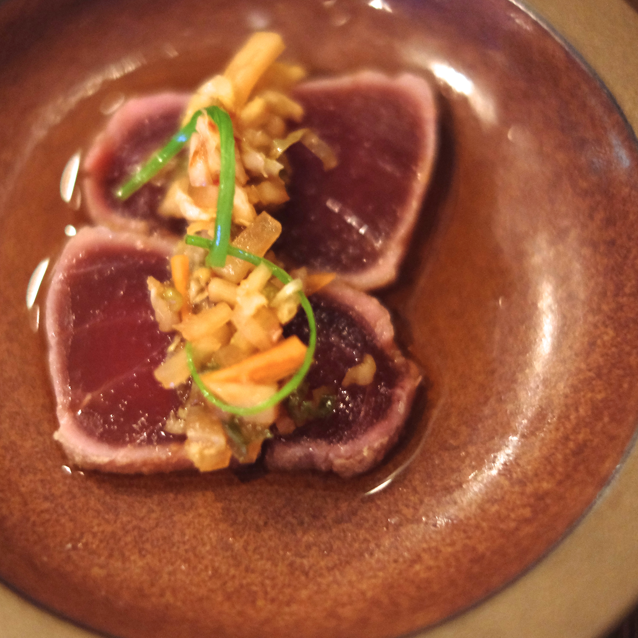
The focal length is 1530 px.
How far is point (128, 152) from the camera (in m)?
0.37
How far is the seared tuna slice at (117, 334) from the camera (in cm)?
35.8
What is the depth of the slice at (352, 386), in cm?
35.5
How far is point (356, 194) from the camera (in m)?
0.37
